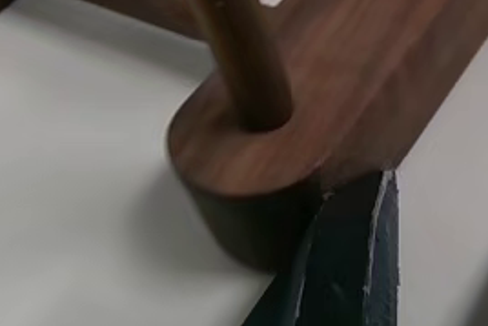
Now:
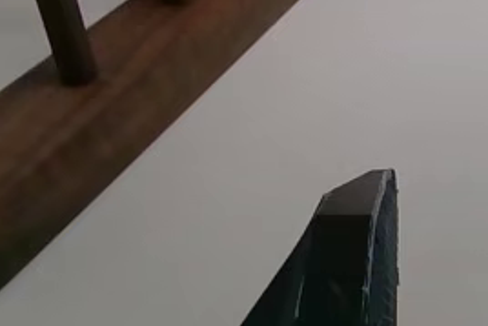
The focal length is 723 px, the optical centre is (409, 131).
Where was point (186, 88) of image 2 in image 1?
out of view
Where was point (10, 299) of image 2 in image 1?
hidden
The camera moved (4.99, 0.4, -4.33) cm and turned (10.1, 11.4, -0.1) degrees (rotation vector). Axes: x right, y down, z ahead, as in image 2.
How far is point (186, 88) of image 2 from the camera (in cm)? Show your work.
In image 1: out of view, so can't triangulate
Depth by eye ~ 18.0 cm
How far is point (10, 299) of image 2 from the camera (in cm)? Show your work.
In image 1: hidden, so can't triangulate
Depth by eye ~ 13.7 cm
